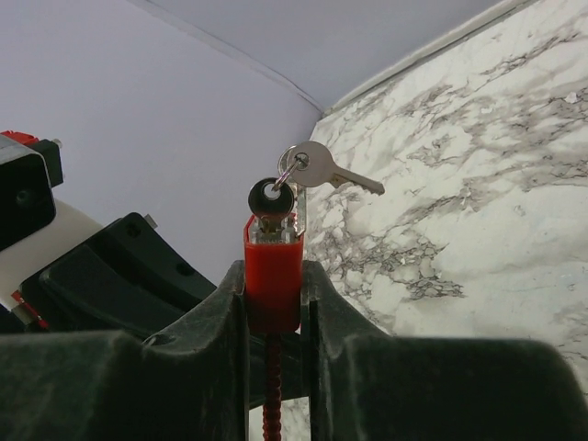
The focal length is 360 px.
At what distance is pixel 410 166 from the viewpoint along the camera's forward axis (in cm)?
45.1

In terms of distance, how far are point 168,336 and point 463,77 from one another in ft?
1.55

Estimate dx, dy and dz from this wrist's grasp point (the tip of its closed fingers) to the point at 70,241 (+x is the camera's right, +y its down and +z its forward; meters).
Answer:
(-0.104, -0.009, 0.028)

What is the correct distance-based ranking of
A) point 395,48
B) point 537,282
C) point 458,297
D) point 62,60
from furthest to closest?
1. point 62,60
2. point 395,48
3. point 458,297
4. point 537,282

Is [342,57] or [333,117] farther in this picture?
[333,117]

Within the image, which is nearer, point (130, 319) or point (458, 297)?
point (130, 319)

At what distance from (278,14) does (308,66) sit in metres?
0.14

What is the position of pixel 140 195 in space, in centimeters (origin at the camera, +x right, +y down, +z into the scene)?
(-31.6, -5.5, 73.2)

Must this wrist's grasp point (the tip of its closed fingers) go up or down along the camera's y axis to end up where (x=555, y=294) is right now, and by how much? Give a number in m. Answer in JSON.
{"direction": "down", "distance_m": 0.031}

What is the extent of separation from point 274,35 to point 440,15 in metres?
0.32

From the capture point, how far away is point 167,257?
0.18 metres

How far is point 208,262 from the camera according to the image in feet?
2.59

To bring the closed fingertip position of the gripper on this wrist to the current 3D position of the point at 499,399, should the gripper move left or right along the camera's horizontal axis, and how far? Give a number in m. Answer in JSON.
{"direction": "right", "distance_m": 0.024}

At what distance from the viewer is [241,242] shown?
0.82 metres

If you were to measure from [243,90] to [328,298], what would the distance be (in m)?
0.79

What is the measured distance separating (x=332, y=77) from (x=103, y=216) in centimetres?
54.3

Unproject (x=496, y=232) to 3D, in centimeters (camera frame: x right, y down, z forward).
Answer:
(16.9, 0.9, 30.2)

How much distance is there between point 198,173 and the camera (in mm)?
778

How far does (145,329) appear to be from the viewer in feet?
0.50

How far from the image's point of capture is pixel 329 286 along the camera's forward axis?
111mm

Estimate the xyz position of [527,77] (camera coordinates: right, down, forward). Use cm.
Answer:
(22.4, -14.0, 34.5)

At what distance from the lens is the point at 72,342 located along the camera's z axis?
1.34 inches

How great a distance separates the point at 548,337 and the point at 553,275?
43 mm

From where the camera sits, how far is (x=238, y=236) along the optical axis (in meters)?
0.81

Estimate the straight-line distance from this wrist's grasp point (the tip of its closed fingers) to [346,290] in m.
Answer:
0.32

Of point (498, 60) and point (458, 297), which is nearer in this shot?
point (458, 297)

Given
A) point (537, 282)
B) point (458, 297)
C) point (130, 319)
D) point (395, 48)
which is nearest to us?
point (130, 319)
